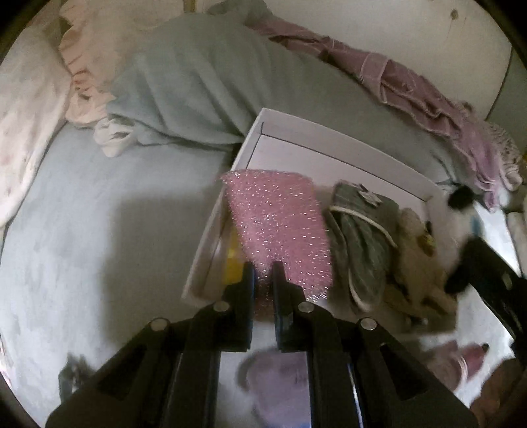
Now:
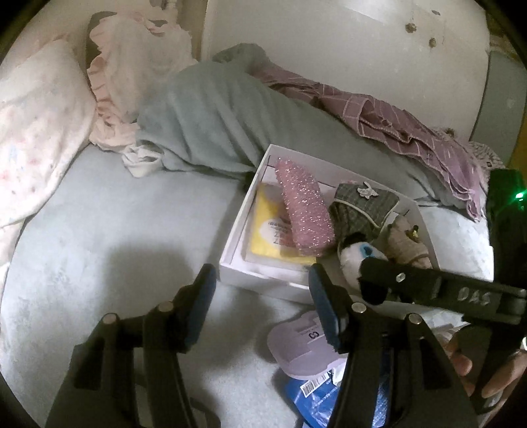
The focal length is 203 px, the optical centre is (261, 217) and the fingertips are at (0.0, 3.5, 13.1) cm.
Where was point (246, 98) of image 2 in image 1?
[234, 54]
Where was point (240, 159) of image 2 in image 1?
[226, 126]
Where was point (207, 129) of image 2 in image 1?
[184, 94]
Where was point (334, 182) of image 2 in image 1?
[347, 156]
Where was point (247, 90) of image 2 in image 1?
[237, 45]
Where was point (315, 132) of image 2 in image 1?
[324, 93]
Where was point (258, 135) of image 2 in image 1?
[248, 97]
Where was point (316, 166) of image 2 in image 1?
[322, 135]
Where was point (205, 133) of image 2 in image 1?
[181, 99]
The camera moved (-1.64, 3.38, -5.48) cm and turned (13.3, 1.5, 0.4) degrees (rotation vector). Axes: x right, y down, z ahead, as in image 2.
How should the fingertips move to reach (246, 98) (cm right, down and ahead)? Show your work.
Same point in image 1: (234, 54)
Lens distortion: too large to triangulate
Estimated depth ≈ 26.4 cm
Right of the camera ≈ -2.2 cm
Down from the camera ≈ -17.7 cm
From the fingertips = (right, down, depth) - fingertips = (-2.2, -17.7, 26.4) - (0.0, 3.5, 13.1) = (-2.2, -21.2, 13.3) cm
Would the fingertips close on that exact spot? no
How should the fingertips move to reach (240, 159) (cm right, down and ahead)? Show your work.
Same point in image 1: (226, 126)
Lens distortion: too large to triangulate
Estimated depth ≈ 28.3 cm
Right of the camera ≈ -2.9 cm
Down from the camera ≈ -8.4 cm
From the fingertips = (right, down, depth) - fingertips = (-2.9, -8.4, 28.3) - (0.0, 3.5, 13.1) = (-2.9, -11.9, 15.2) cm
Would the fingertips close on that exact spot? no
